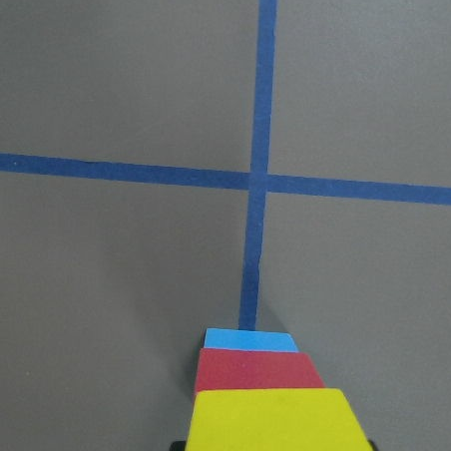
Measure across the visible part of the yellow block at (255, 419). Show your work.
Real size ≈ 5.2 cm
Endpoints: (192, 419), (356, 419)
Size in the image = 356 − 192 = 164 px
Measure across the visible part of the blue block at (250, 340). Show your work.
Real size ≈ 4.8 cm
Endpoints: (205, 338), (295, 343)
Size in the image = √((295 − 205)² + (343 − 338)²) = 90 px
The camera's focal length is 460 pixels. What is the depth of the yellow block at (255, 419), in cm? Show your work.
Distance = focal length × real size / size in the image = 460 × 5.2 / 164 = 14.6 cm
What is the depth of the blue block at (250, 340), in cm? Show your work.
Distance = focal length × real size / size in the image = 460 × 4.8 / 90 = 24.5 cm
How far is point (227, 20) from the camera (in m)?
0.261
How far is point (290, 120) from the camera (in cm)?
26.3
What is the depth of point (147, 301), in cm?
26.5
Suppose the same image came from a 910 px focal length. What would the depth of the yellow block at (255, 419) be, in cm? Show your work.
Distance = focal length × real size / size in the image = 910 × 5.2 / 164 = 28.9 cm
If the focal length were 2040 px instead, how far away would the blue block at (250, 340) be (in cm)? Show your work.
Distance = focal length × real size / size in the image = 2040 × 4.8 / 90 = 108.8 cm
